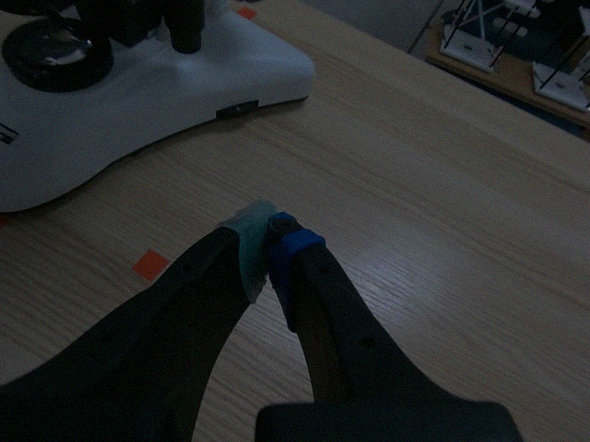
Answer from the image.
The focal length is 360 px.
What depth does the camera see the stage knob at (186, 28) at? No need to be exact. 0.24 metres
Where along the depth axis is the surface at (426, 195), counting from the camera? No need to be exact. 0.35 metres
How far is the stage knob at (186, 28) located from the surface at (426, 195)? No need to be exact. 0.25 metres
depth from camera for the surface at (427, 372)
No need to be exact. 0.27 metres
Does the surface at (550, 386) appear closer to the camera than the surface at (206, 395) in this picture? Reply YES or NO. NO
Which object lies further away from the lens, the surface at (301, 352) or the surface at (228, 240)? the surface at (301, 352)
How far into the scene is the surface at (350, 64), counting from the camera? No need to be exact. 0.43 metres
